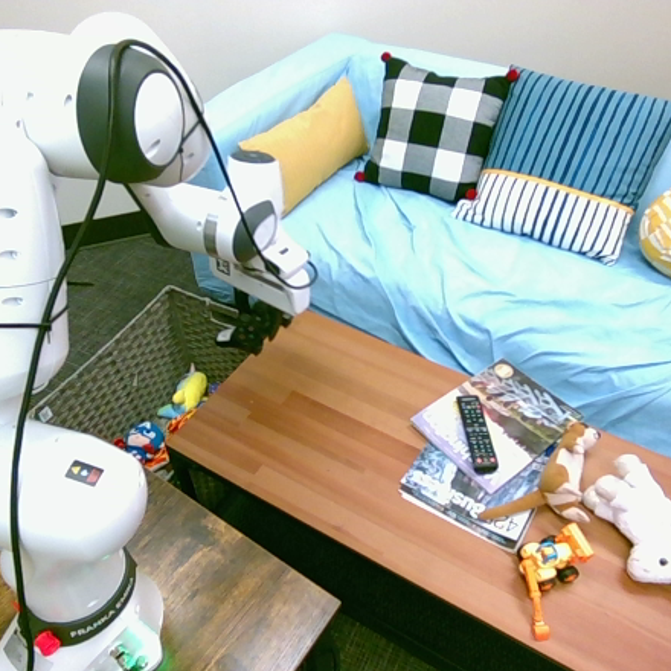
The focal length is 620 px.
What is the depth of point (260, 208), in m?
0.89
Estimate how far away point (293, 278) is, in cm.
101.0
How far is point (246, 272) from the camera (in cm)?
106.8
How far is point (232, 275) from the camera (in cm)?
109.5
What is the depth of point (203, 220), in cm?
87.9
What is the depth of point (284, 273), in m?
0.99
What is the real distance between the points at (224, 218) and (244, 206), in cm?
3.3
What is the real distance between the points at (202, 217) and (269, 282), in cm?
20.1
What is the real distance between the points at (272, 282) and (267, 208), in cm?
17.2
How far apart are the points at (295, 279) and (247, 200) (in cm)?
17.0
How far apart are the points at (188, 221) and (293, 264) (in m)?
0.19
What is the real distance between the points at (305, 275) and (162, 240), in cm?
24.0
